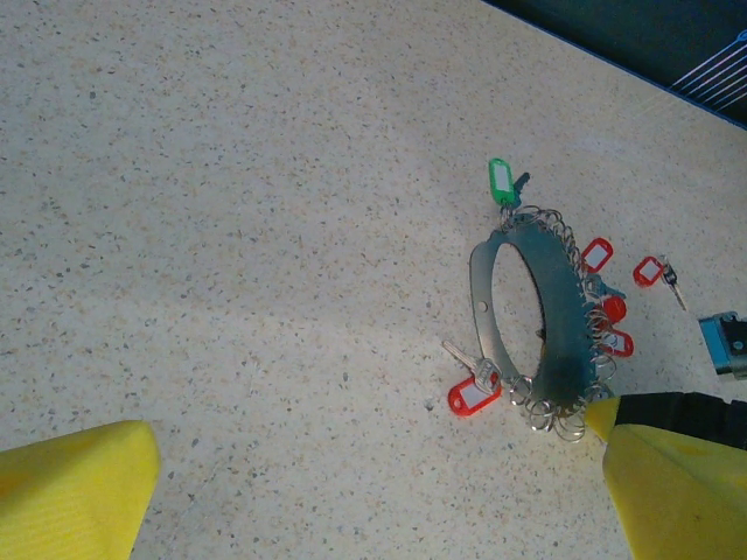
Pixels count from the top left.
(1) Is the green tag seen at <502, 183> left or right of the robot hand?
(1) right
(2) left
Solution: (1)
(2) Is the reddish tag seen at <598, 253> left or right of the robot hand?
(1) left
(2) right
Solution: (2)
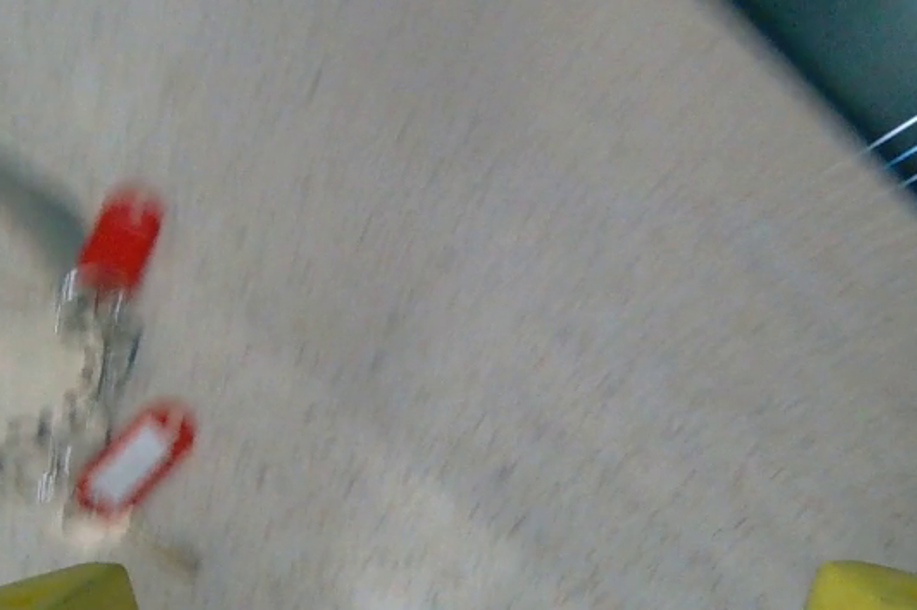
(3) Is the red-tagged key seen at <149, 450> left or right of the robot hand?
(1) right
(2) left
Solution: (2)
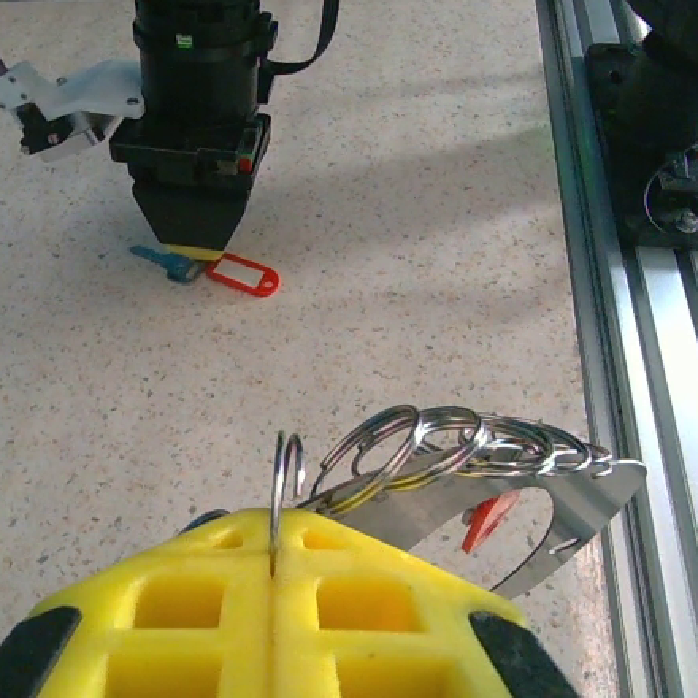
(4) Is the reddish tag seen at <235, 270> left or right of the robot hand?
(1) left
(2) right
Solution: (1)
